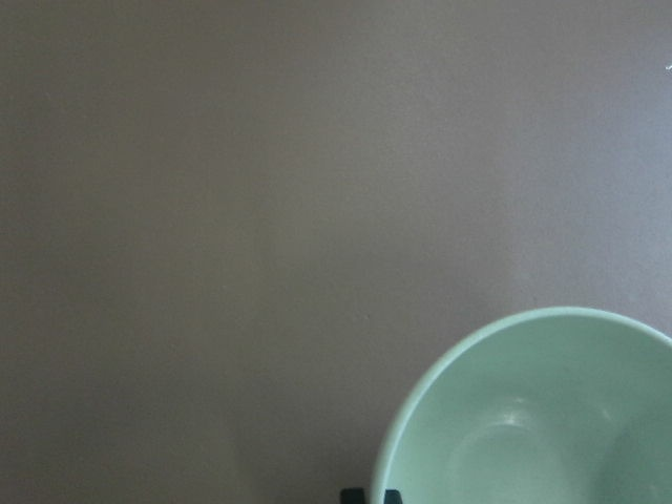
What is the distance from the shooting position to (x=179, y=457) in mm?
201

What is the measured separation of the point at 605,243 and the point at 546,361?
11.0cm

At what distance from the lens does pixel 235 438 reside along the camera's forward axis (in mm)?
207

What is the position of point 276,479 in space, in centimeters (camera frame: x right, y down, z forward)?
(-2.5, 9.5, 20.7)

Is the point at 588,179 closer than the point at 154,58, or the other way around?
the point at 154,58

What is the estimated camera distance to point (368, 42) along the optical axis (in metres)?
0.26

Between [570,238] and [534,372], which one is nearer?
[534,372]

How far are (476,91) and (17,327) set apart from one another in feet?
0.82

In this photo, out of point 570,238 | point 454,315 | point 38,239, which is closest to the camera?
point 38,239

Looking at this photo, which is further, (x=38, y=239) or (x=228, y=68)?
(x=228, y=68)

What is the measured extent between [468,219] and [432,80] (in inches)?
3.14

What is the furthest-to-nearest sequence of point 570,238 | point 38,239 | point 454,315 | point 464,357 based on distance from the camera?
point 570,238 > point 454,315 > point 38,239 > point 464,357

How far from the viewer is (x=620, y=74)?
292mm

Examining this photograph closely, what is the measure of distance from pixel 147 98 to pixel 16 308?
111 millimetres

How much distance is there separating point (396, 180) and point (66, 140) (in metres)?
0.16

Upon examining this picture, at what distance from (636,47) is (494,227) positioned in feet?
0.53

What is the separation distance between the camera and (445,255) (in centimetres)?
24.4

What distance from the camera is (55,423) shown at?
0.20m

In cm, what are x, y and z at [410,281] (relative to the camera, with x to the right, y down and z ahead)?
(3.6, 1.3, 23.8)

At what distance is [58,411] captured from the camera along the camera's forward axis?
19.7 cm

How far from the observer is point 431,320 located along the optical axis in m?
0.23

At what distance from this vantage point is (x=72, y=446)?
0.640 ft

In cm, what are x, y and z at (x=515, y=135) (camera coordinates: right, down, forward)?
(9.8, -6.5, 26.8)
